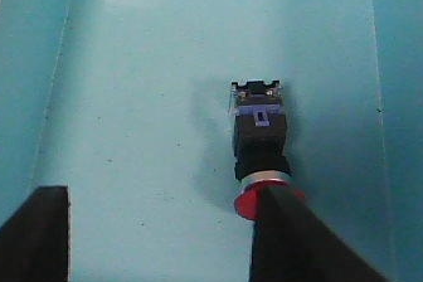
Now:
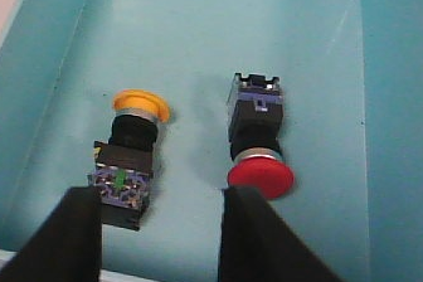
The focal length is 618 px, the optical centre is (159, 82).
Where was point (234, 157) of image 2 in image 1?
[240, 181]
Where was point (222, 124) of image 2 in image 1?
[225, 135]
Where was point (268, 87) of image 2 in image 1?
[269, 93]
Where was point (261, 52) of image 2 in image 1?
[261, 42]
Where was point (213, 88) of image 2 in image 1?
[212, 95]
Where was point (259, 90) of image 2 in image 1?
[259, 99]
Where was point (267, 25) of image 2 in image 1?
[266, 9]
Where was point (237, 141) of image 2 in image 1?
[241, 161]
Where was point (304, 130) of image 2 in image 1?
[316, 128]
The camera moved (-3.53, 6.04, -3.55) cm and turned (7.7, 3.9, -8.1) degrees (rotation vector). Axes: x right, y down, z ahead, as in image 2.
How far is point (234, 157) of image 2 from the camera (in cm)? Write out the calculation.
Match in image 1: (240, 181)
Lens distortion: small
With the camera's turn undone = (240, 181) rotated by (-7.7, -3.9, 8.1) degrees = (178, 275)
Disparity in y = 275 - 157 = 118 px
Pixels from centre = 275 - 82 = 193 px
Depth = (focal length * move down - pixels from centre * move ahead) / disparity = (618 * 6.04 - 193 * (-3.55)) / 118 = (3732.72 - (-685.15)) / 118 = 4417.87 / 118 = 37.4 cm
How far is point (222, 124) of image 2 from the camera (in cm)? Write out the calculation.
Match in image 1: (225, 135)
Lens distortion: small
With the camera's turn undone = (225, 135) rotated by (-7.7, -3.9, 8.1) degrees = (170, 225)
Disparity in y = 225 - 124 = 101 px
Pixels from centre = 225 - 82 = 143 px
Depth = (focal length * move down - pixels from centre * move ahead) / disparity = (618 * 6.04 - 143 * (-3.55)) / 101 = (3732.72 - (-507.65)) / 101 = 4240.37 / 101 = 42.0 cm
